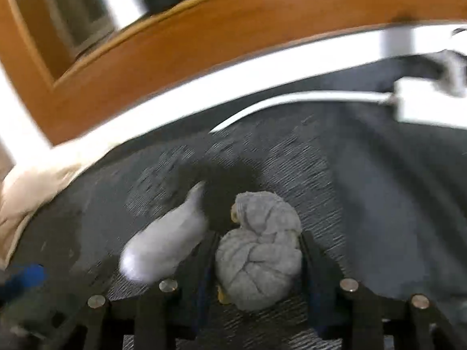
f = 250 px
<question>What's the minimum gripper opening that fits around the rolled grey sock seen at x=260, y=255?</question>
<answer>Roughly 37 mm.</answer>
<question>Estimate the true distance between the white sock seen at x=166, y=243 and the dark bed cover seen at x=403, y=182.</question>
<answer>Roughly 192 mm.</answer>
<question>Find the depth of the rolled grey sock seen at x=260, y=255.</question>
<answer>Roughly 98 mm.</answer>
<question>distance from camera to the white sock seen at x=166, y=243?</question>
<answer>Roughly 170 mm.</answer>
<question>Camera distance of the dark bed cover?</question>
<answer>Roughly 177 mm.</answer>
